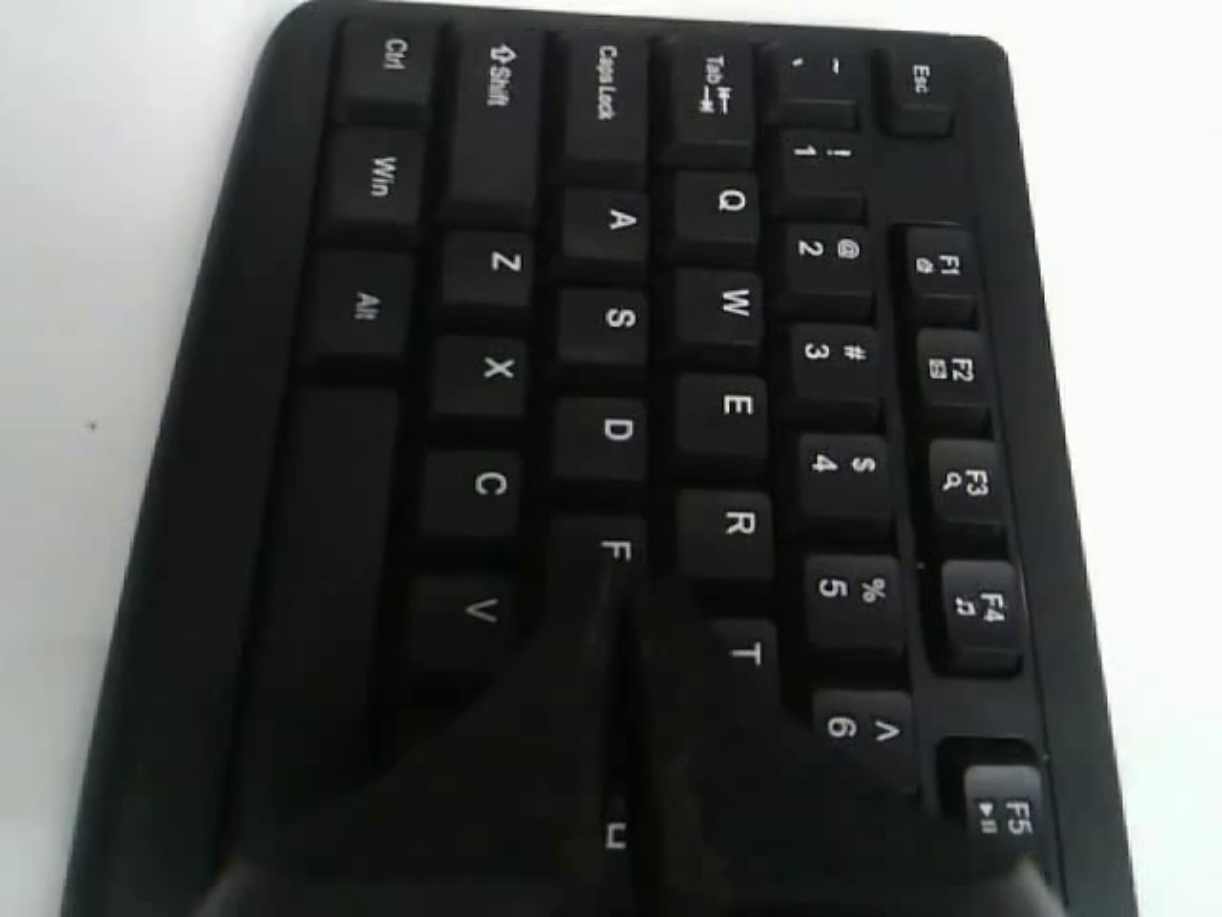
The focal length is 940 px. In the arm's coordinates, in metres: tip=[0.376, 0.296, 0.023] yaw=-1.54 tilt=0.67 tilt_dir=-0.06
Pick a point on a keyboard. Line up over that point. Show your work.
Keyboard: pixel (499, 287)
Going straight down, the gripper lands at: (611, 687)
Gap right in the picture ≈ -0.019 m
Gap up in the picture ≈ 0.062 m
Picture right, in the arm's axes = (cos(yaw), sin(yaw)) = (cos(-1.54), sin(-1.54)) = (0.031, -1.000)
Picture up, in the arm's axes = (-sin(yaw), cos(yaw)) = (1.000, 0.031)
Move = gap right * picture right + gap up * picture up = -0.019 * (0.031, -1.000) + 0.062 * (1.000, 0.031) = (0.061, 0.021) m
Goal = tip + move = (0.376, 0.296) + (0.061, 0.021) = (0.437, 0.317) m
Length of the move = sqrt(0.061^2 + 0.021^2) = 0.065 m
Lined up before moving (within 0.02 m)? 0.065 >= 0.02, so no
